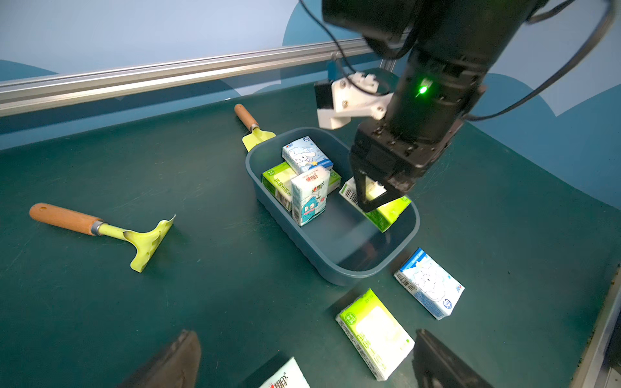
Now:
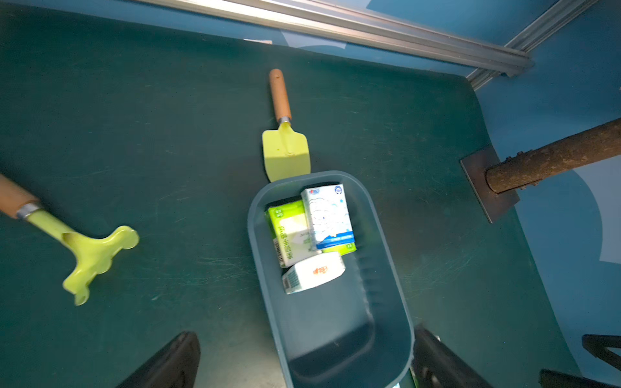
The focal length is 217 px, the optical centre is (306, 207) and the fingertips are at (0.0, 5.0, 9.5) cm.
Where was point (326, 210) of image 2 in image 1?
[302, 152]
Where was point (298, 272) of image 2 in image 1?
[297, 185]
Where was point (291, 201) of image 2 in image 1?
[278, 164]
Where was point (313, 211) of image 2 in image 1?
[293, 156]
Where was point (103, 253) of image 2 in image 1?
[153, 240]
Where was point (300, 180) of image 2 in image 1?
[275, 144]
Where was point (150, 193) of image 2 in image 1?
[175, 197]
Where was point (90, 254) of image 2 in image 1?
[144, 244]
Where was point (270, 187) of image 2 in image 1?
[253, 152]
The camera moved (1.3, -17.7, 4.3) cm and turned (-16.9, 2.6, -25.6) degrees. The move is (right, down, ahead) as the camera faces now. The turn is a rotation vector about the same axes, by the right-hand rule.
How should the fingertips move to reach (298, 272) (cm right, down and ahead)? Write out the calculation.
Match in image 1: (297, 185)
Lens distortion: small
With the camera's turn undone = (297, 185) rotated by (16.9, -2.6, 25.6) degrees = (312, 114)
Shift in y = 114 - 272 = -158 px
Pixels from centre = 114 - 207 = -93 px
Depth = (focal length * move down - pixels from centre * move ahead) / shift = (217 * (-17.7) - (-93) * 4.3) / (-158) = (-3840.9 - (-399.9)) / (-158) = -3441 / (-158) = 21.8 cm
Right of the camera ~ -0.8 cm
Down from the camera ~ 6.1 cm
Offset = (right, down, depth) - fingertips = (-0.8, 6.1, 21.8) - (0.0, 5.0, 9.5) = (-0.8, 1.1, 12.3) cm
Is that point where the fingertips would close? no
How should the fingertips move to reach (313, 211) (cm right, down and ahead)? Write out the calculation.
Match in image 1: (293, 156)
Lens distortion: small
With the camera's turn undone = (293, 156) rotated by (16.9, -2.6, 25.6) degrees = (323, 80)
Shift in y = 80 - 211 = -131 px
Pixels from centre = 80 - 207 = -127 px
Depth = (focal length * move down - pixels from centre * move ahead) / shift = (217 * (-17.7) - (-127) * 4.3) / (-131) = (-3840.9 - (-546.1)) / (-131) = -3294.8 / (-131) = 25.2 cm
Right of the camera = (x - centre x) * depth / focal length = (313 - 306) * 25.2 / 217 = 0.8 cm
Down from the camera = (y - centre y) * depth / focal length = (211 - 207) * 25.2 / 217 = 0.5 cm
Offset = (right, down, depth) - fingertips = (0.8, 0.5, 25.2) - (0.0, 5.0, 9.5) = (0.8, -4.5, 15.7) cm
Is that point where the fingertips would close? no
